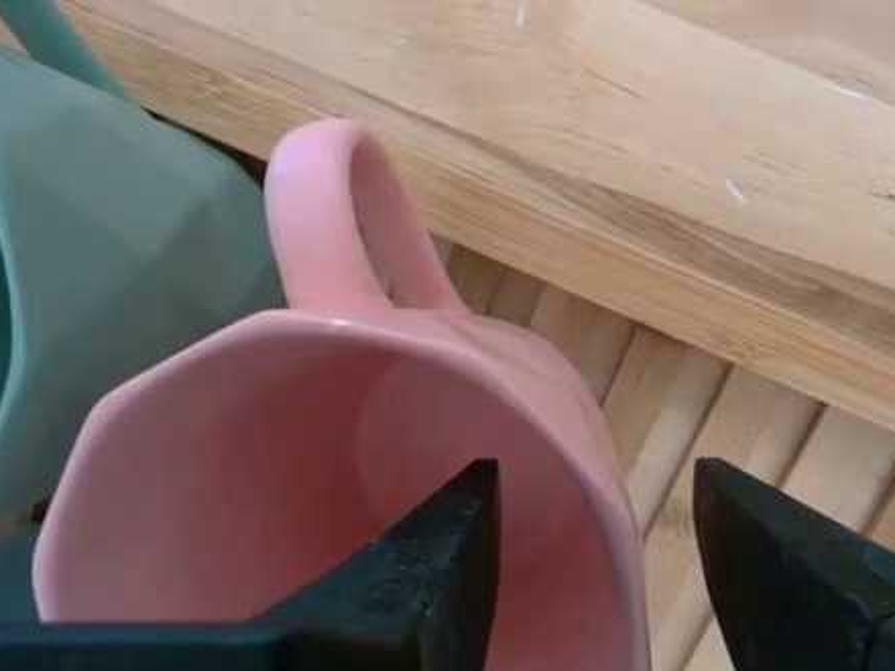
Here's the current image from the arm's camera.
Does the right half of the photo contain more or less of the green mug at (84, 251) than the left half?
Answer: Less
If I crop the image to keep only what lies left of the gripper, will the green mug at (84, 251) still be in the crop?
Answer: Yes
